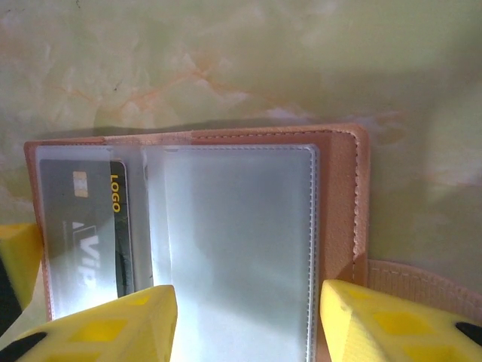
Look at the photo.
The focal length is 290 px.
in this photo, which way does the card holder at <233, 226> have to slide to end up at the black credit card at <83, 226>: right or left?
Answer:
Left
In this image, which way should the gripper move vertically to get closer to the card holder at <233, 226>? Answer up or down.
Answer:
Up
Moving forward 0.02 m, would the gripper's fingertips go farther than the black credit card at <83, 226>? (Y/N)
Answer:
N
